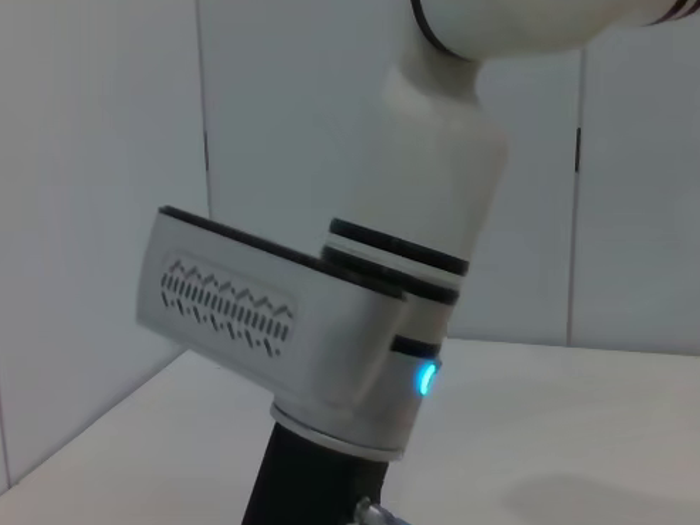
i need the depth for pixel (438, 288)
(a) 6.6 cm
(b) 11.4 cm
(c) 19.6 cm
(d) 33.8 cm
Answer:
d
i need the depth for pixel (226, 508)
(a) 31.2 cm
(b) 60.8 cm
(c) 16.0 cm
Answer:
b
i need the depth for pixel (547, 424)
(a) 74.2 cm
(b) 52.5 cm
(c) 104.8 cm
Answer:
a
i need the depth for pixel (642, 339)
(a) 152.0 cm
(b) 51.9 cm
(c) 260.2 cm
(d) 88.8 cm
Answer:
d
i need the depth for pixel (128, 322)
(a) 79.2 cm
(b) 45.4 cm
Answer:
a
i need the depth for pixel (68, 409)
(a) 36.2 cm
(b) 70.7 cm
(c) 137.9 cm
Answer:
b
